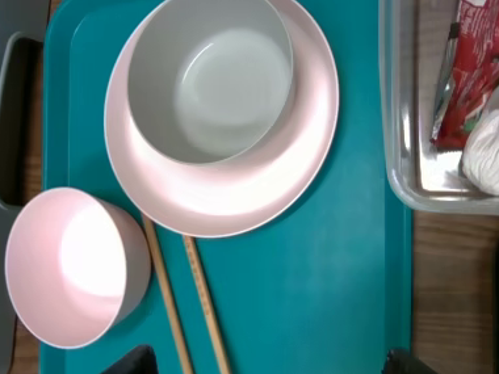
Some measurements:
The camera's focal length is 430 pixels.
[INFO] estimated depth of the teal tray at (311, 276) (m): 0.300
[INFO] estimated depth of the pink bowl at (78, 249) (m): 0.363
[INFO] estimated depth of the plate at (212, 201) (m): 0.321
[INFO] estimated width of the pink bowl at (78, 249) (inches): 4.6
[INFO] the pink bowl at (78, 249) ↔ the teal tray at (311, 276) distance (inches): 8.0
